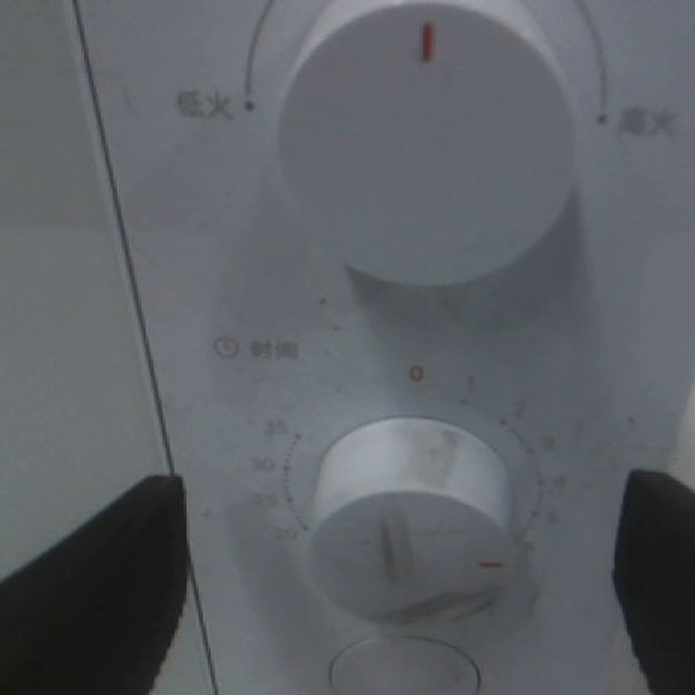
1. Camera-to-round button range? Use mm. A rough figure will do. Return JSON.
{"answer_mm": 178}
2. For a straight-on approach to the larger knob, what lateral and vertical repositioning does the gripper need first? Use mm. A rough figure will do. Return JSON. Positive means right and up.
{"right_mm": 3, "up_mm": 61}
3. Should the arm shift up or down, in the image from its camera, to be aimed at the round button? Return JSON.
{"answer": "down"}
4. Work out how far the larger knob is from the camera's viewpoint. Use mm. A rough figure will do. Return JSON.
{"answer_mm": 90}
